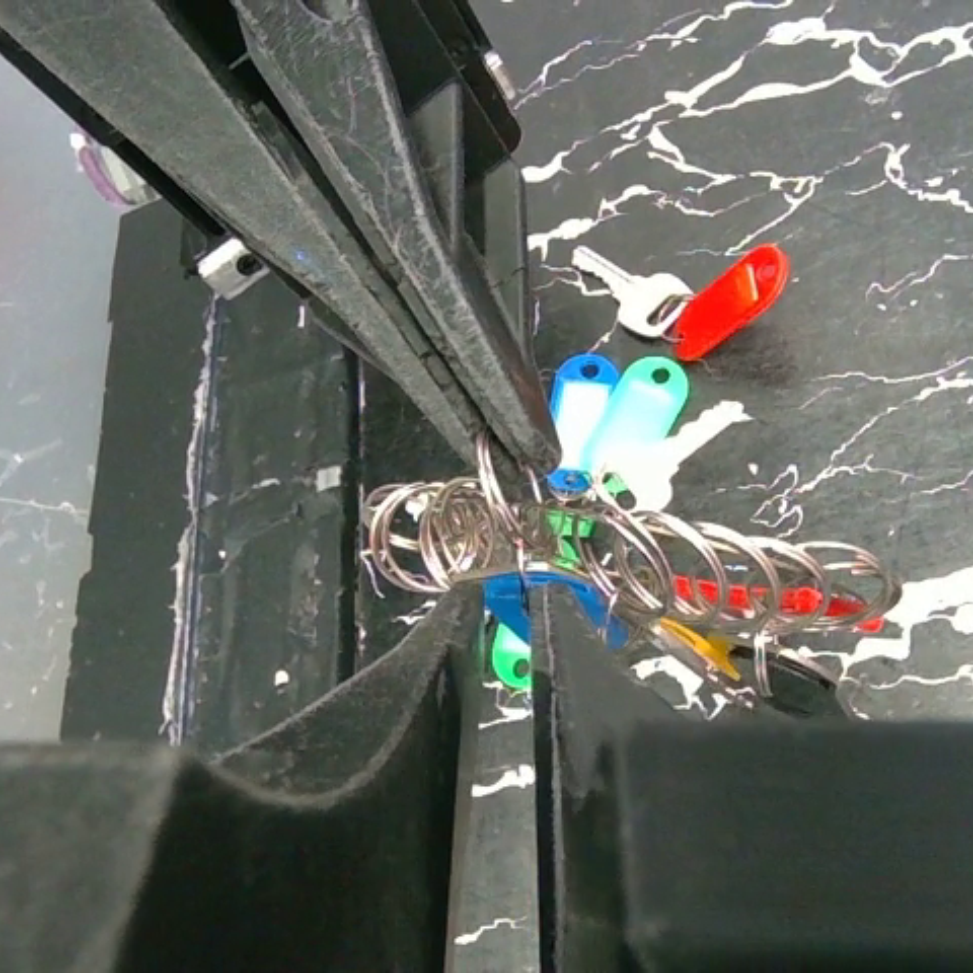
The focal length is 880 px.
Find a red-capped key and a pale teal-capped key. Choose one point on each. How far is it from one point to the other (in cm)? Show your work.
Red-capped key: pixel (734, 298), depth ~ 27.1 cm
Pale teal-capped key: pixel (645, 404), depth ~ 28.7 cm
Difference across the image ~ 4.0 cm
Depth difference = 28.7 - 27.1 = 1.6 cm
Straight-line distance = sqrt(difference across the image**2 + depth difference**2) = sqrt(4.0**2 + 1.6**2) = 4.3 cm
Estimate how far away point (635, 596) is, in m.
0.160
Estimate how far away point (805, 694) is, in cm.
23.2
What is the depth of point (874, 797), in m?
0.032
